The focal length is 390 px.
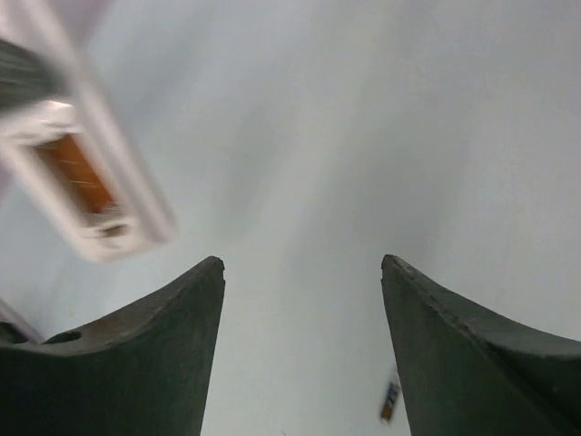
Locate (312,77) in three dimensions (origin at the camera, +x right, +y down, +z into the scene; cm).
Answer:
(2.5, -15.8, 44.0)

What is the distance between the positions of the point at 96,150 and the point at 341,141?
0.921 feet

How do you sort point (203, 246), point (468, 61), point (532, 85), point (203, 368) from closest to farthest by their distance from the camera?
1. point (203, 368)
2. point (532, 85)
3. point (468, 61)
4. point (203, 246)

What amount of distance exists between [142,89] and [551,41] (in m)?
0.490

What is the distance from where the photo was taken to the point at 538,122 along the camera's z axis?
0.333 metres

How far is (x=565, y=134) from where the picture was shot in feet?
1.056

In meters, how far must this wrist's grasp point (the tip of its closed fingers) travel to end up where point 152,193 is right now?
0.082

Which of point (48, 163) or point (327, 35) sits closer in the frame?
point (48, 163)

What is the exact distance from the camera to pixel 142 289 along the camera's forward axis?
45.6cm

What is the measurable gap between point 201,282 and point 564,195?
1.044ft

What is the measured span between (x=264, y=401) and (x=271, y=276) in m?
0.117

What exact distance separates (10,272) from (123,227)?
19.18 inches

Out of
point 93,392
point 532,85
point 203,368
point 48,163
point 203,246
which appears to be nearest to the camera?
point 93,392

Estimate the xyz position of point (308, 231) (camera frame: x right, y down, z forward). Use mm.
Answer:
(18, 13, 392)

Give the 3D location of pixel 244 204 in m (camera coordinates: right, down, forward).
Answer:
(-0.050, -0.014, 0.431)

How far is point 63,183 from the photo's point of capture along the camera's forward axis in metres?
0.174

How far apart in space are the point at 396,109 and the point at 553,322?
9.23 inches

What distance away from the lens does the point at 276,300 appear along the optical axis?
1.265ft

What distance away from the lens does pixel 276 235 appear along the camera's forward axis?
405 mm

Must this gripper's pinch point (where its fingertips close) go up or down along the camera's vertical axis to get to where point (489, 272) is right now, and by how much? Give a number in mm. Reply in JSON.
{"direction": "down", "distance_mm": 27}

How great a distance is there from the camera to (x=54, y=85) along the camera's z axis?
5.55 inches

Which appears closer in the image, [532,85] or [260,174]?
[532,85]

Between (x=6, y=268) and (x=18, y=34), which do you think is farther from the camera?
(x=6, y=268)

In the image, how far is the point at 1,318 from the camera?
533 mm

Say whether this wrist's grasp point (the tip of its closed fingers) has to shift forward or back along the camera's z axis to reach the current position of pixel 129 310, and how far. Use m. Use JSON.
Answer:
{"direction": "back", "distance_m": 0.053}

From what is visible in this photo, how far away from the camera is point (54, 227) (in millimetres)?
543

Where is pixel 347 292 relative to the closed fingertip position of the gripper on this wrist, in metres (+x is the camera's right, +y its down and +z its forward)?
(0.048, 0.052, 0.210)
